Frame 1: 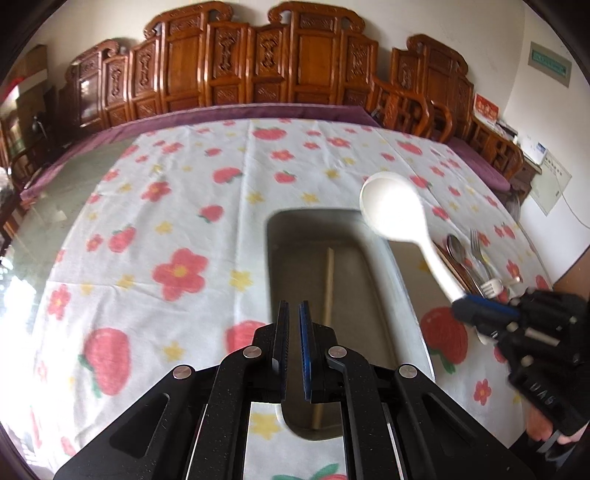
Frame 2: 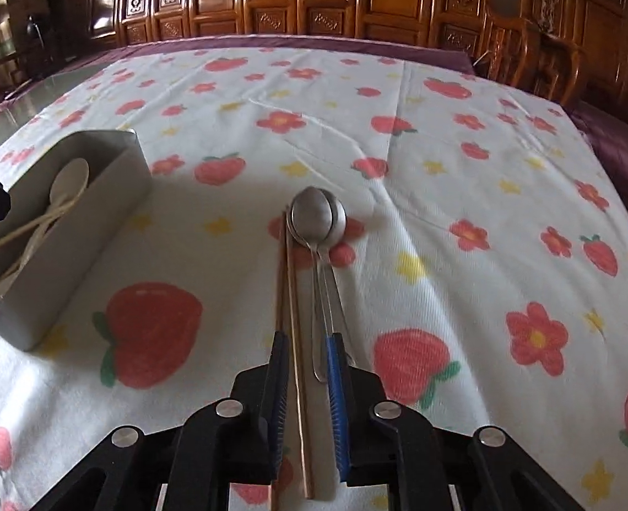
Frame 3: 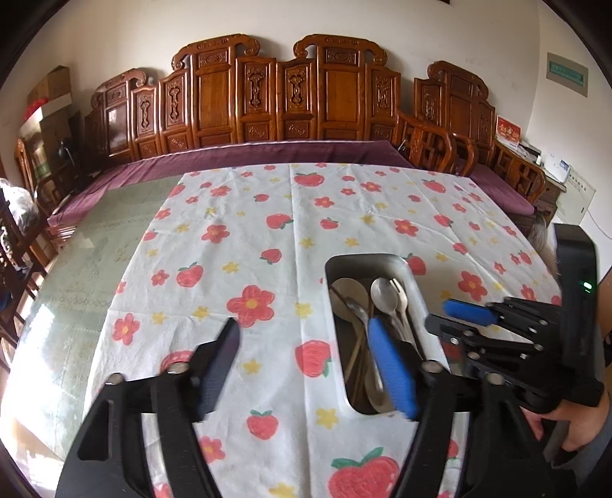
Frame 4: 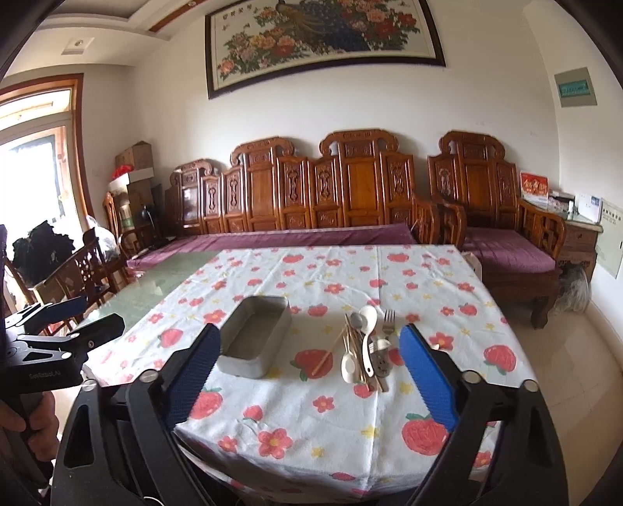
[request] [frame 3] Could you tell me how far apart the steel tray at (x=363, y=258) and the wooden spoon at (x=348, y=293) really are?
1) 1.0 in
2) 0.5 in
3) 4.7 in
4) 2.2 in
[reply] 4
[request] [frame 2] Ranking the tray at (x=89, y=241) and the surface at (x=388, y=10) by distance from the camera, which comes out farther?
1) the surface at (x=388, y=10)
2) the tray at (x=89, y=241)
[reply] 1
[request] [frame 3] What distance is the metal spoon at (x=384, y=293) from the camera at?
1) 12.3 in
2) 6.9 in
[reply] 1
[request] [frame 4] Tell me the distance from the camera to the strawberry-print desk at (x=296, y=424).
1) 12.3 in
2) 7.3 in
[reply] 1
